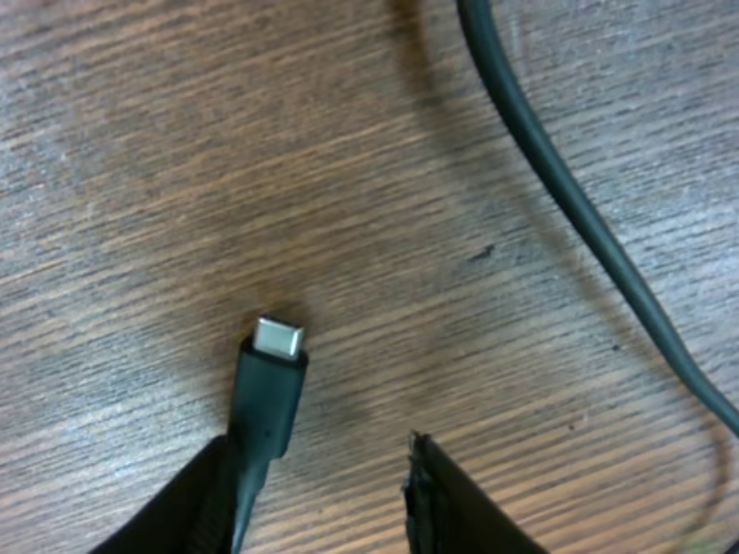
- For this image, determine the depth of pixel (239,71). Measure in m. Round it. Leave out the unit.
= 0.07
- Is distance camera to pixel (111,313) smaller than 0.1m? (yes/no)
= yes
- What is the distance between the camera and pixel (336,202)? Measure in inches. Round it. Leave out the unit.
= 3
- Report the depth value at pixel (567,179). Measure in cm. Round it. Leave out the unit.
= 9
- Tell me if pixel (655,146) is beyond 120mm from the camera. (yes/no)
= no
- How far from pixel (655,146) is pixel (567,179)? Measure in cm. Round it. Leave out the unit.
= 2
